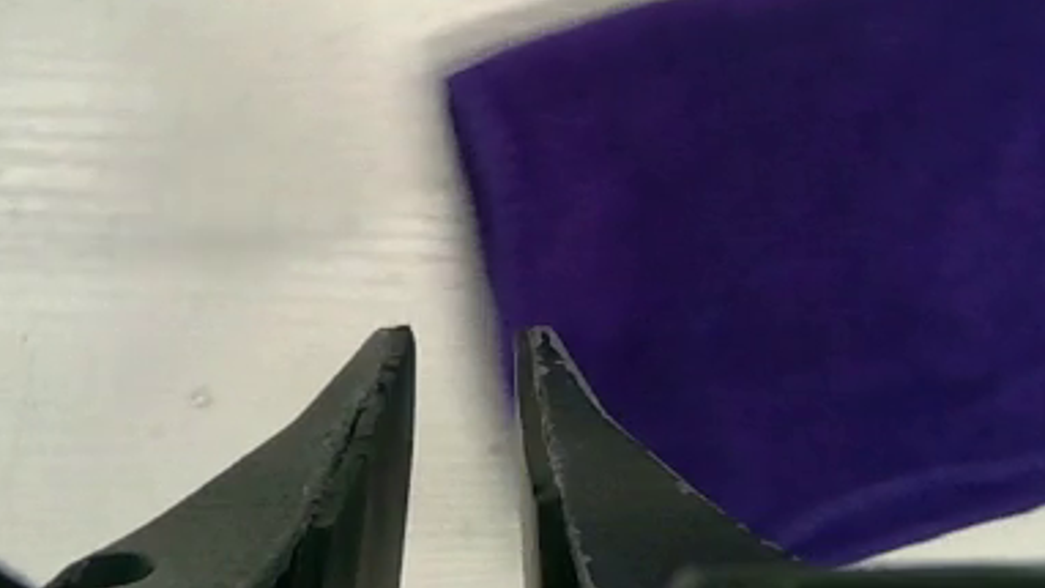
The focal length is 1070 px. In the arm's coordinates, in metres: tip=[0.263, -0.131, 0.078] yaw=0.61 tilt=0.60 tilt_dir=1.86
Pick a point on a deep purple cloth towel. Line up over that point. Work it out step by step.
Deep purple cloth towel: at (920, 244)
Where the gripper would land: (406, 193)
Offset right in the picture: about 0.116 m
Offset up in the picture: about -0.018 m
Picture right, in the arm's axes = (cos(yaw), sin(yaw)) = (cos(0.61), sin(0.61)) = (0.820, 0.573)
Picture up, in the arm's axes = (-sin(yaw), cos(yaw)) = (-0.573, 0.820)
Move = offset right * picture right + offset up * picture up = 0.116 * (0.820, 0.573) + (-0.018) * (-0.573, 0.820) = (0.105, 0.052) m
Target = tip + move = (0.263, -0.131) + (0.105, 0.052) = (0.368, -0.079) m
Length of the move = sqrt(0.105^2 + 0.052^2) = 0.117 m
Lined up to begin with (within 0.02 m)? 0.117 >= 0.02, so no
